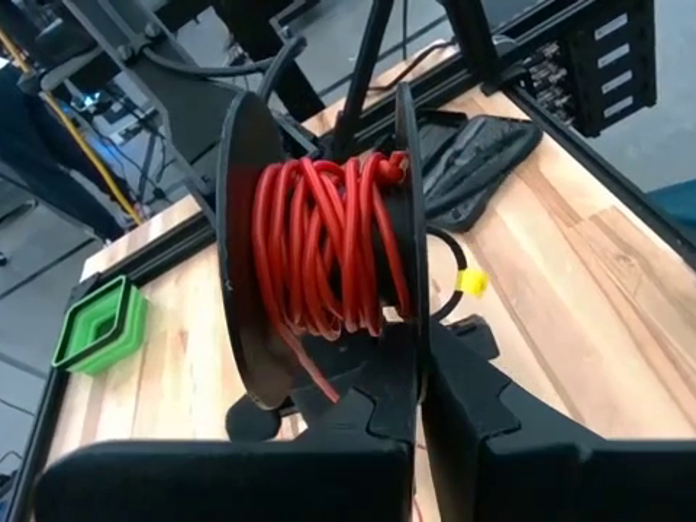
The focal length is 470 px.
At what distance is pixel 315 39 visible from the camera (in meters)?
3.182

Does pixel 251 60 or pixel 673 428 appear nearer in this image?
pixel 673 428

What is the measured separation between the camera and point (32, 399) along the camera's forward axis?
226.4cm

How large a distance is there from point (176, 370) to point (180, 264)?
20.9 cm

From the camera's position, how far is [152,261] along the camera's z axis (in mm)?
775

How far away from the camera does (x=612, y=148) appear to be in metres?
1.399

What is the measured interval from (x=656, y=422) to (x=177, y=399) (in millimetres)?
488

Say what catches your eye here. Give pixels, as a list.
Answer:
- thin red wire (328, 248)

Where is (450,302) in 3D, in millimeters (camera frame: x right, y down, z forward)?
(99, 40, 448)

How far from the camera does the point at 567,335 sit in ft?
1.224

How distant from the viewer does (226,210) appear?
0.105 metres

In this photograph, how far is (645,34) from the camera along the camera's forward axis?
620 millimetres

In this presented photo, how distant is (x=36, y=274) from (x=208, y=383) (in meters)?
3.250

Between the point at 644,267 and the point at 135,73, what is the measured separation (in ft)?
1.350

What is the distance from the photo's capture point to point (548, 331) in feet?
1.258

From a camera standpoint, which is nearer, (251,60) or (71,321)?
(71,321)

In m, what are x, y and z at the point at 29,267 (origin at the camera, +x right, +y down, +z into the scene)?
(-2.181, 0.046, 3.324)
